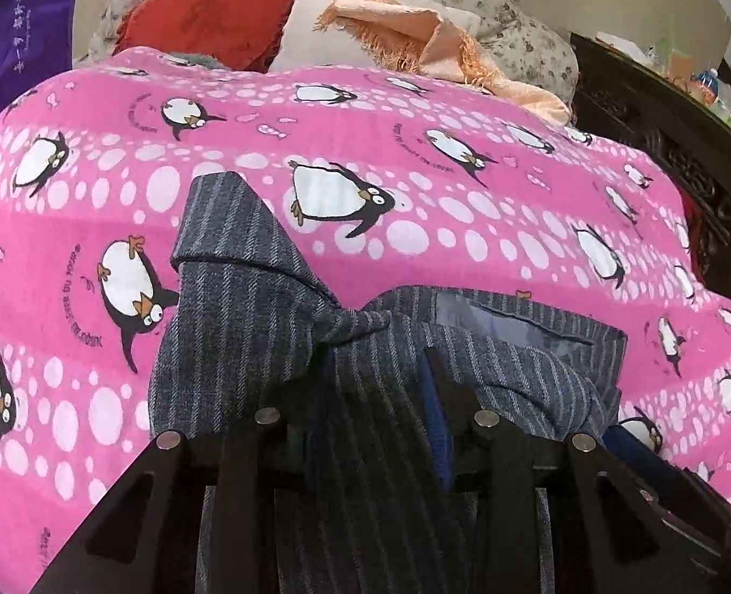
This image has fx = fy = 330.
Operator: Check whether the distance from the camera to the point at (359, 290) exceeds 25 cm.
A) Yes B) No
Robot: B) No
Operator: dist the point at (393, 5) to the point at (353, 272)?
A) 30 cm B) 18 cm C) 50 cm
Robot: C) 50 cm
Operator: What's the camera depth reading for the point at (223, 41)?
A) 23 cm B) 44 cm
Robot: B) 44 cm
